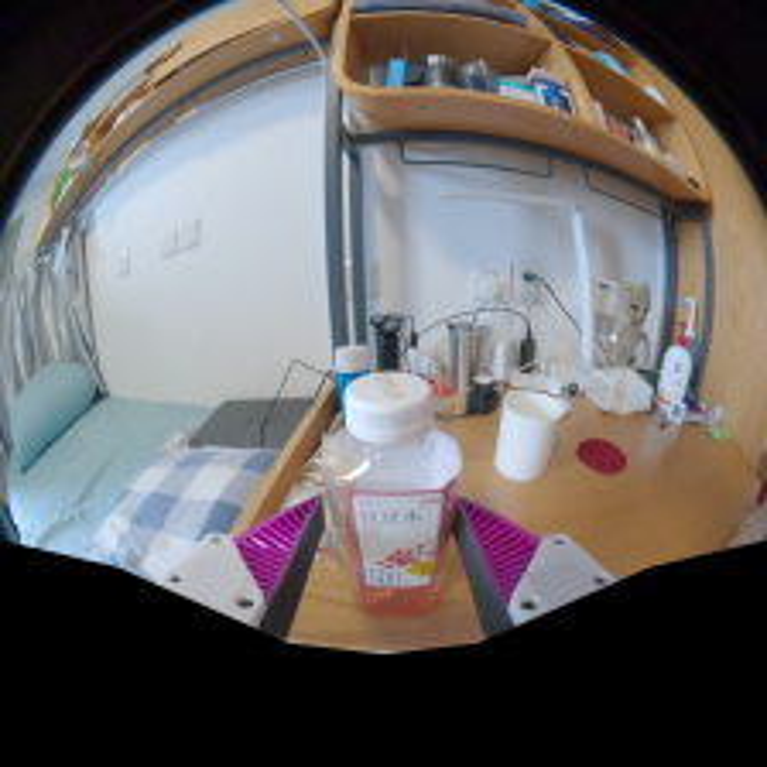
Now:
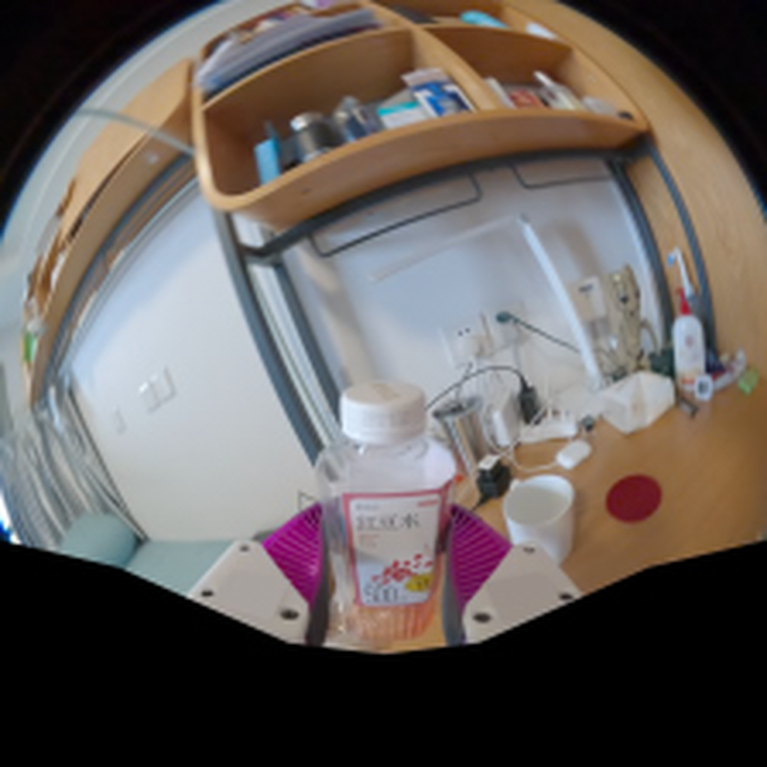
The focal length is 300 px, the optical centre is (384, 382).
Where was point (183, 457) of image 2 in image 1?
[181, 308]
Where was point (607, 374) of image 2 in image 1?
[597, 365]
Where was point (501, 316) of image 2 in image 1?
[528, 275]
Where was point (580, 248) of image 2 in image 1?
[612, 254]
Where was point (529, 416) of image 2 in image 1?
[525, 360]
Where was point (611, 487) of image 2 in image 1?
[583, 441]
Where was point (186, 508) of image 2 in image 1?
[163, 363]
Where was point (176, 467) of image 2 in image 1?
[169, 318]
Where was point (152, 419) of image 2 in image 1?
[163, 266]
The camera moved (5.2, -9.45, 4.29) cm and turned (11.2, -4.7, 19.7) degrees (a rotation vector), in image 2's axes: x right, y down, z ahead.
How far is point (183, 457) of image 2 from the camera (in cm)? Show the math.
In image 1: (181, 308)
Lens distortion: too large to triangulate
Estimated depth ~ 73.2 cm
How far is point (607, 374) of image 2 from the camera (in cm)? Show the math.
In image 1: (597, 365)
Lens distortion: too large to triangulate
Estimated depth ~ 49.6 cm
